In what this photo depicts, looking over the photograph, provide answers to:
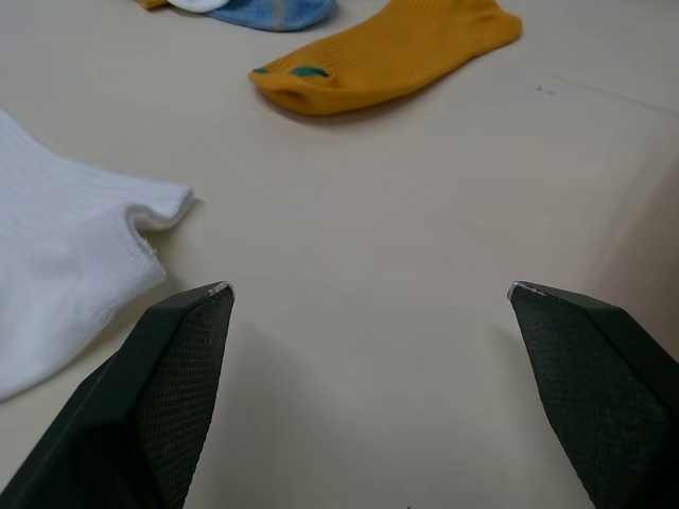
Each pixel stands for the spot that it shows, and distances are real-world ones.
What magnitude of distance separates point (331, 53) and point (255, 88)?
0.050 m

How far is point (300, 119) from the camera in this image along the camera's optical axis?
0.194m

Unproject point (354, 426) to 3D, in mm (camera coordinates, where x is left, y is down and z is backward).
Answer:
(-4, 43, -102)

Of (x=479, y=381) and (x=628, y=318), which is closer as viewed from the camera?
(x=628, y=318)

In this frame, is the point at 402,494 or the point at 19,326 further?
the point at 19,326

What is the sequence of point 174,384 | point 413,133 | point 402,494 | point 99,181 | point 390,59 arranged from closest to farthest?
point 174,384 < point 402,494 < point 99,181 < point 413,133 < point 390,59

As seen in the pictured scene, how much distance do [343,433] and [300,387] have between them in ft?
0.052

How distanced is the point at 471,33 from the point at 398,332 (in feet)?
0.735

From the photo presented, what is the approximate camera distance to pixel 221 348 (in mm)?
94

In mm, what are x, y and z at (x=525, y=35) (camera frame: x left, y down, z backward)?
(-129, -150, -279)

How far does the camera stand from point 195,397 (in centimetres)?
7.5

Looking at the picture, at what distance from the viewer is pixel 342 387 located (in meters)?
0.109

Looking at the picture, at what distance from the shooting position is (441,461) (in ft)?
0.317

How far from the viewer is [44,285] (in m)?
0.122

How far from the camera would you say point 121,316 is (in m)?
0.117

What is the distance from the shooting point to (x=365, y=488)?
93mm

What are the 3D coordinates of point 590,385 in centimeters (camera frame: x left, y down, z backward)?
(-4.4, 2.3, -7.1)

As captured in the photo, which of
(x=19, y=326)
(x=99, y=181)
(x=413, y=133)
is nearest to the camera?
(x=19, y=326)

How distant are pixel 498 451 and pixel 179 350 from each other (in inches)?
2.97

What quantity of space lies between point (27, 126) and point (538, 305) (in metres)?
0.215

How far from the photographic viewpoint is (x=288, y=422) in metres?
0.101

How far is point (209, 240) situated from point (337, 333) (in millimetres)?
55

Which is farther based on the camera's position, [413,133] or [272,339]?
[413,133]
